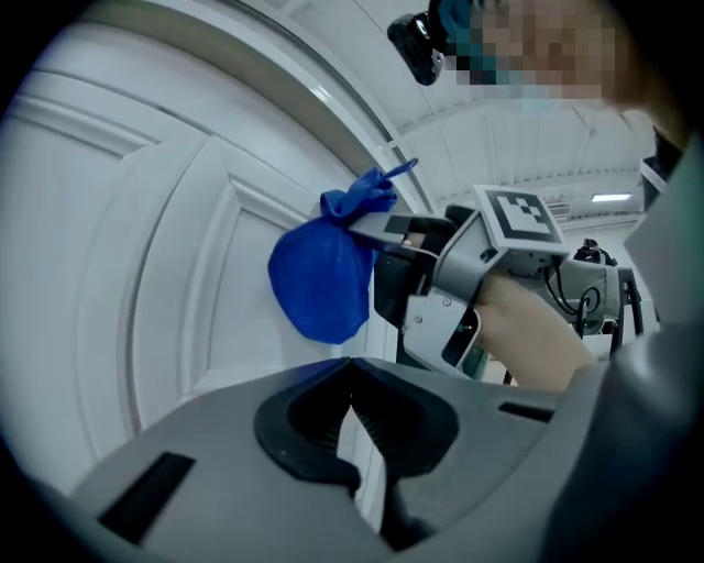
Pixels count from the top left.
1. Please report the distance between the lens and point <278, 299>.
13.1 cm, roughly.
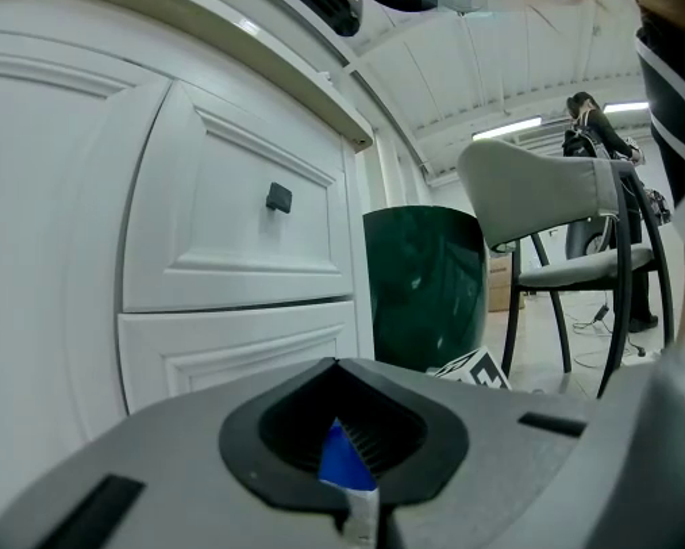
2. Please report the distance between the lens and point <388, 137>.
249.9 cm, roughly.
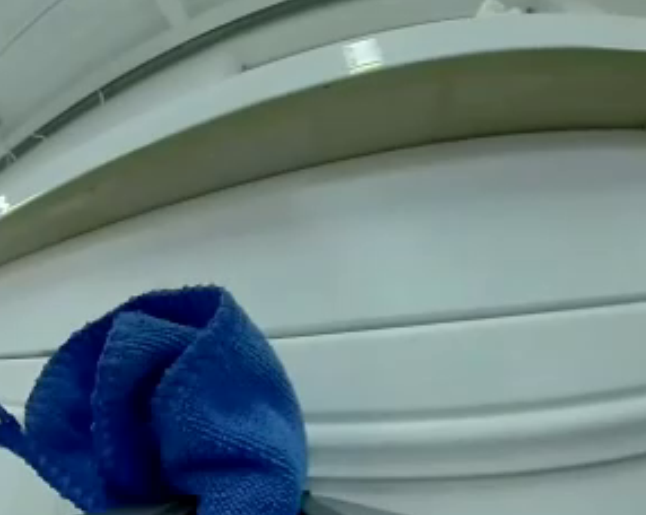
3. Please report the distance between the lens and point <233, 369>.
8.9 cm, roughly.
